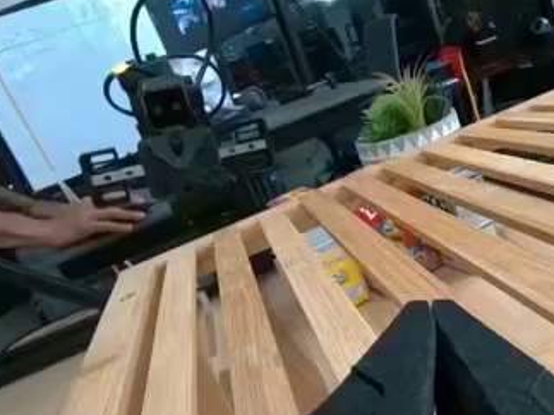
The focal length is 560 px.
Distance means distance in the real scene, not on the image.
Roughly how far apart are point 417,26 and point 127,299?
2.769m

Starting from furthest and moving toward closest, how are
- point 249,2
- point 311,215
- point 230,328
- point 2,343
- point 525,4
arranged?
point 525,4
point 249,2
point 2,343
point 311,215
point 230,328

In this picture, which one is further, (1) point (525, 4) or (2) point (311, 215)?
(1) point (525, 4)

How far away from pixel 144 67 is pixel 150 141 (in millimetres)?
112

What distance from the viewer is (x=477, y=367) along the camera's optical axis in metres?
0.071

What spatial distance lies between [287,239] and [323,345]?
4.56 inches

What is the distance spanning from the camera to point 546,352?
11.6 centimetres

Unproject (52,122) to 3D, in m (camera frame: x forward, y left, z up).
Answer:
(3.535, 1.276, 0.489)

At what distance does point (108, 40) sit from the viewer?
3453mm

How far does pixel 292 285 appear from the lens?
21.5cm

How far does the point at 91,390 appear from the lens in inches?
8.01

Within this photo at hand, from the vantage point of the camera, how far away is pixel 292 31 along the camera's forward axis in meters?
1.533

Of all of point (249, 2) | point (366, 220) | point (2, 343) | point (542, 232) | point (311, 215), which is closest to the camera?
point (542, 232)

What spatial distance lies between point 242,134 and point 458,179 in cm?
36.2

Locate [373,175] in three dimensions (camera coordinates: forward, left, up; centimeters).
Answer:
(32.5, -5.7, 1.9)

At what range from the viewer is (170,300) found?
0.259m

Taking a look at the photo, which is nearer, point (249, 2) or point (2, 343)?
point (2, 343)

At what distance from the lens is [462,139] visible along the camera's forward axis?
32.9 cm

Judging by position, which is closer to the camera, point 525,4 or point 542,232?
point 542,232

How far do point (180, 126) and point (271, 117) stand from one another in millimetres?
770

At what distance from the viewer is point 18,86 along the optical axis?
3483mm

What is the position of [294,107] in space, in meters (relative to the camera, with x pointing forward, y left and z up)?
(1.396, -0.047, 0.247)

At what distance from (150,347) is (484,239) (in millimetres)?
139
